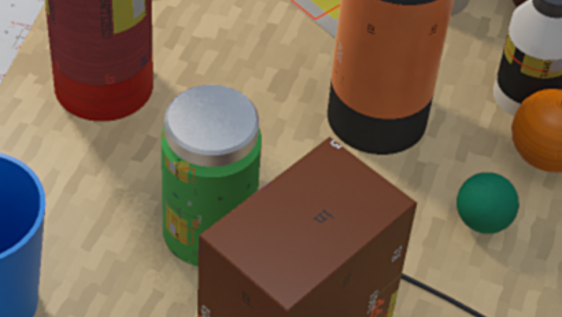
Looking at this photo, what's the depth of the jar near [206, 162]? (Unit: mm) Just the number.

779

How far does the ball near [487, 203] lie from the point of view of this shot? (Unit: mm) Just the number.

868

Pixel [507, 185] or pixel [270, 212], which one's closer?

pixel [270, 212]

What's the depth to pixel [25, 195]? (Unit: mm) Just the number.

794

I want to know how far pixel [29, 56] is from the camera. (Unit: mm) Just the number.

983

At what distance from the camera does pixel [350, 45] appear? (Unit: mm) Just the number.

875

What distance is there between pixel [507, 185] and the ball near [487, 203]? (Unit: mm) Just the number.

21

Judging from the image, how far is pixel [350, 45] from the jar near [206, 162]? (Unit: mm) Just the number.

155

